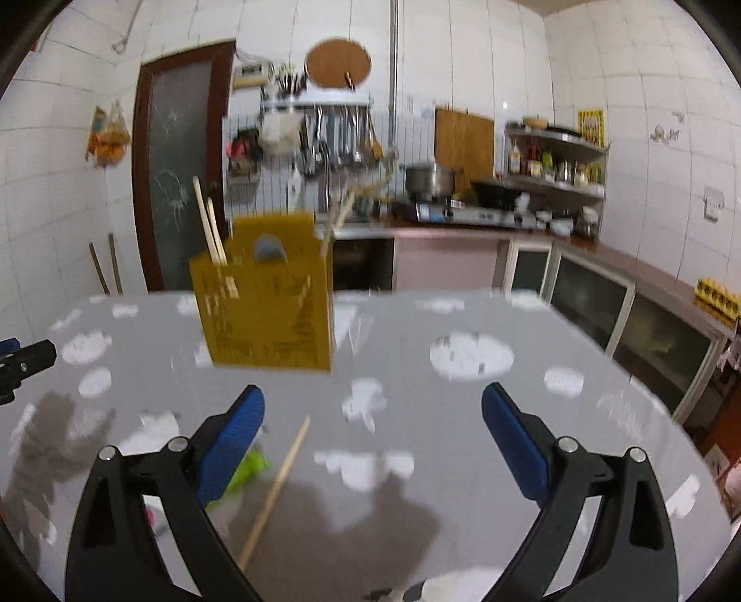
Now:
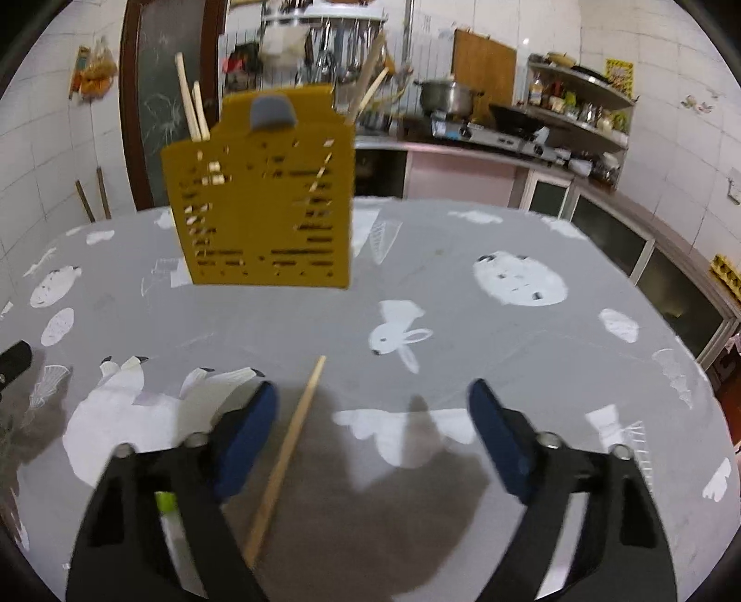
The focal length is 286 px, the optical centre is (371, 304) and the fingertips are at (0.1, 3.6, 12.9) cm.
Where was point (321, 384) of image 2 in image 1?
[305, 439]
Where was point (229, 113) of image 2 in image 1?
[237, 233]
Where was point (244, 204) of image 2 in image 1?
[253, 311]
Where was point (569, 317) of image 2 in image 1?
[513, 382]
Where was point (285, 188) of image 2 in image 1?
[281, 302]
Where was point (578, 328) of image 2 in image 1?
[520, 390]
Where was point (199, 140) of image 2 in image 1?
[218, 262]
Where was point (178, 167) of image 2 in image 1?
[202, 280]
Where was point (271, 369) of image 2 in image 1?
[271, 428]
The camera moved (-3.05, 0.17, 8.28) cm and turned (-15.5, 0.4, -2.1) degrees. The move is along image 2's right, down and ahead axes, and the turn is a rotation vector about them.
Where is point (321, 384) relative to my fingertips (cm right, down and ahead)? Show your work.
In image 1: (305, 439)
Lens distortion: too large to triangulate
Estimated depth ≈ 16.4 cm
Right of the camera ≈ -3.0 cm
Down from the camera ≈ 4.8 cm
From the fingertips = (right, down, depth) − fingertips = (-3.0, 4.8, 16.4) − (0.1, 3.6, 12.9) = (-3.1, 1.2, 3.5) cm
Between the fingers? no
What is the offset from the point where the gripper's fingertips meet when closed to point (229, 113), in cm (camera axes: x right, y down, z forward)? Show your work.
In image 1: (237, 233)
Lens distortion: too large to triangulate
Estimated depth ≈ 19.5 cm
Right of the camera ≈ -13.1 cm
Down from the camera ≈ -17.5 cm
From the fingertips = (right, down, depth) − fingertips = (-13.1, -17.5, 19.5) − (0.1, 3.6, 12.9) = (-13.2, -21.1, 6.6) cm
Between the fingers? no
